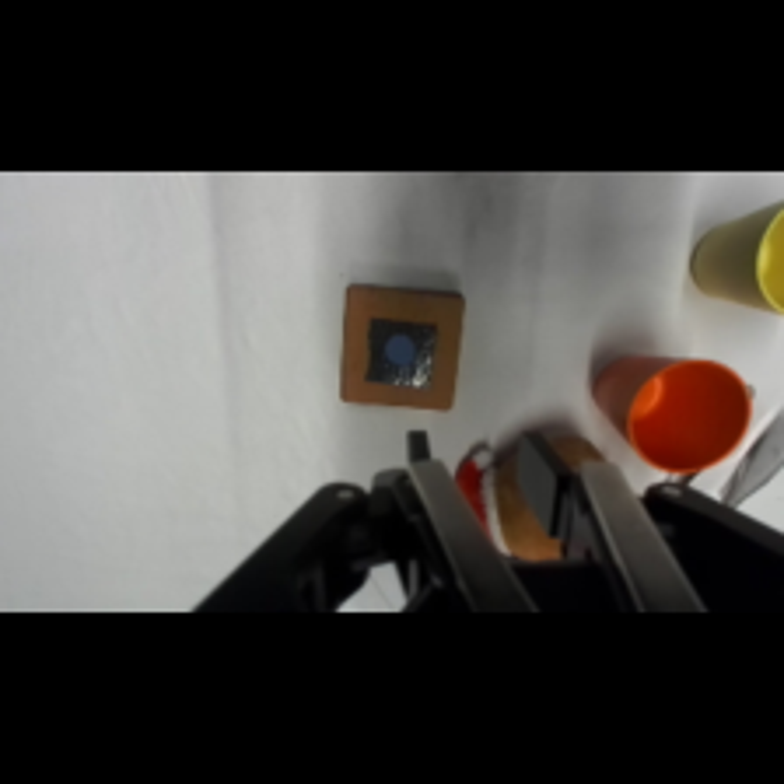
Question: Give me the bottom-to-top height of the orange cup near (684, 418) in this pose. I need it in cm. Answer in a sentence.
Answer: The orange cup near (684, 418) stands 7.7 cm high.

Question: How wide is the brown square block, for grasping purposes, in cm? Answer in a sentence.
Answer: The estimated width of the brown square block is 8.4 cm.

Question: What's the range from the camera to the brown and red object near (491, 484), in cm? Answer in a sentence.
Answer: The z-distance from the camera to the brown and red object near (491, 484) is 34.0 cm.

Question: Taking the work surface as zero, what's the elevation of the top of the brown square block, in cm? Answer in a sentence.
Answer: Measured up from the work surface, the highest point of the brown square block is at 3.8 cm.

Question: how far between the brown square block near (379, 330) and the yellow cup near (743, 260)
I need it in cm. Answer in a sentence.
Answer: The segment joining the brown square block near (379, 330) and the yellow cup near (743, 260) has a length of 24.1 cm.

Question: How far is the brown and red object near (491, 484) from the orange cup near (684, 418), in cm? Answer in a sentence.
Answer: The real-world distance between the brown and red object near (491, 484) and the orange cup near (684, 418) is approximately 15.6 cm.

